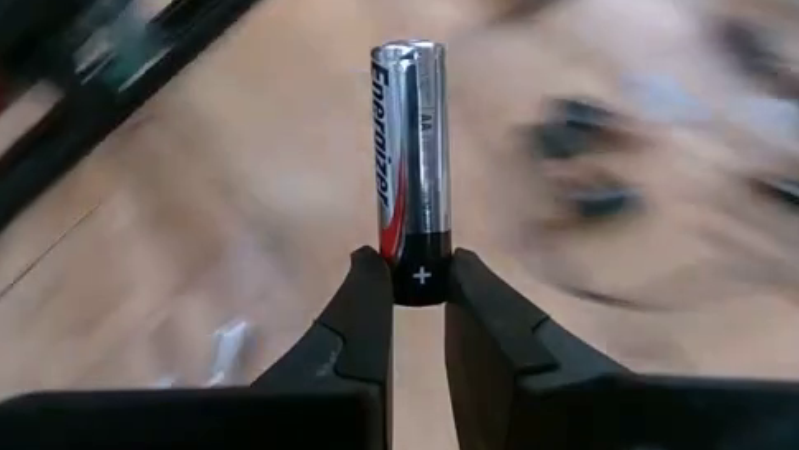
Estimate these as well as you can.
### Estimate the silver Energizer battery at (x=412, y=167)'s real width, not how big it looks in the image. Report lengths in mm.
My estimate is 13 mm.

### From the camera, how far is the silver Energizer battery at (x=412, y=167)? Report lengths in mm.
It's about 97 mm away.

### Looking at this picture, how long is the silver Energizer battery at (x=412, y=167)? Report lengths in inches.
It comes to about 1.9 in.

